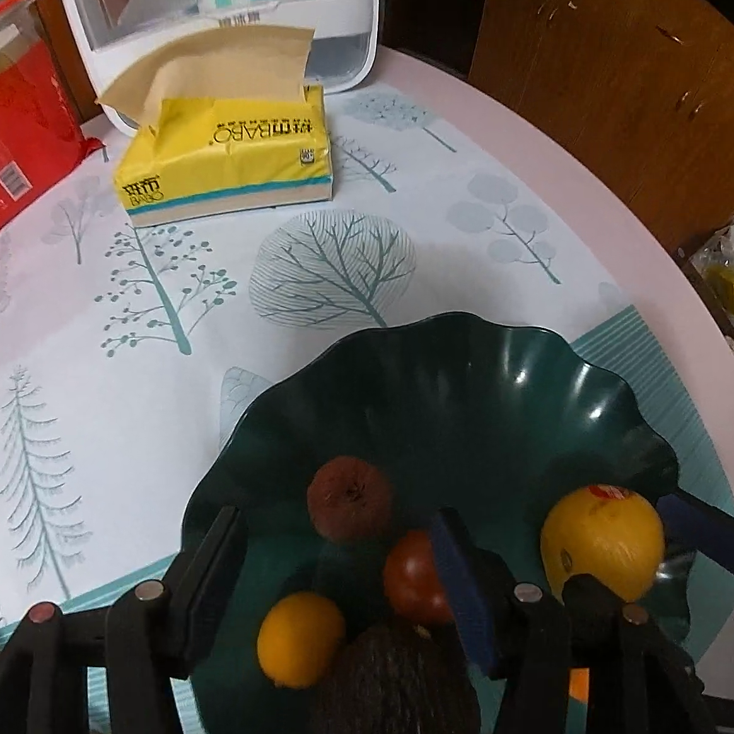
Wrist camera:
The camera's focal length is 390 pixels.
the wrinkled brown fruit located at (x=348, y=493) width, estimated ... 3 centimeters
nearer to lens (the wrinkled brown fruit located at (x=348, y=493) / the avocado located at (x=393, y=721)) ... the avocado
